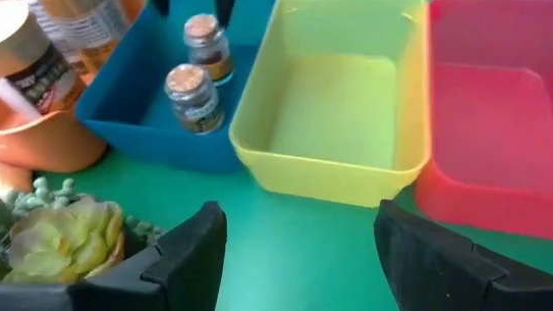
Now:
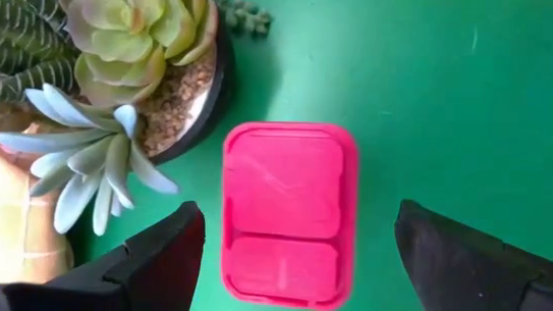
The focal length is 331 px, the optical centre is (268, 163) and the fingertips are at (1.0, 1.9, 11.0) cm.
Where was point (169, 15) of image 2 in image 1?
[89, 242]
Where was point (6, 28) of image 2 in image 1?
out of view
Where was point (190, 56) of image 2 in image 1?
[97, 270]
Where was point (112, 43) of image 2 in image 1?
[39, 261]
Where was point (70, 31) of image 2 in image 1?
[10, 253]
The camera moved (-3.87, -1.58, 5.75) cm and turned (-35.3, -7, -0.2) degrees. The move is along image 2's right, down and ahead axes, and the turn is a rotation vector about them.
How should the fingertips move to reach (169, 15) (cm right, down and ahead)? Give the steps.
Match in image 1: (89, 242)
Lens distortion: small
With the camera's turn undone = (89, 242) rotated by (35.3, 7, 0.2) degrees = (132, 31)
Shift in x = 132 − 169 = -37 px
Pixels from centre = 132 − 268 = -136 px
Depth = (focal length × move right − pixels from centre × move ahead) ÷ shift = (331 × (-3.87) − (-136) × 5.75) ÷ (-37) = (-1280.97 − (-782)) ÷ (-37) = -498.97 ÷ (-37) = 13.5 cm
Right of the camera = (x − centre x) × depth ÷ focal length = (169 − 268) × 13.5 ÷ 331 = -4.0 cm
Down from the camera = (y − centre y) × depth ÷ focal length = (15 − 163) × 13.5 ÷ 331 = -6.0 cm
From the fingertips = (right, down, depth) − fingertips = (-4.0, -6.0, 13.5) − (1.0, 1.9, 11.0) = (-5.0, -7.9, 2.5) cm
Between the fingers? no
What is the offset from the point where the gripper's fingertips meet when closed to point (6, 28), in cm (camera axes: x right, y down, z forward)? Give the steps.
Match in image 1: out of view, so can't triangulate
Depth ≈ 11.1 cm
Right of the camera = (x − centre x) × depth ÷ focal length = (6 − 268) × 11.1 ÷ 331 = -8.8 cm
Down from the camera = (y − centre y) × depth ÷ focal length = (28 − 163) × 11.1 ÷ 331 = -4.5 cm
From the fingertips = (right, down, depth) − fingertips = (-8.8, -4.5, 11.1) − (1.0, 1.9, 11.0) = (-9.8, -6.4, 0.1) cm
Between the fingers? no
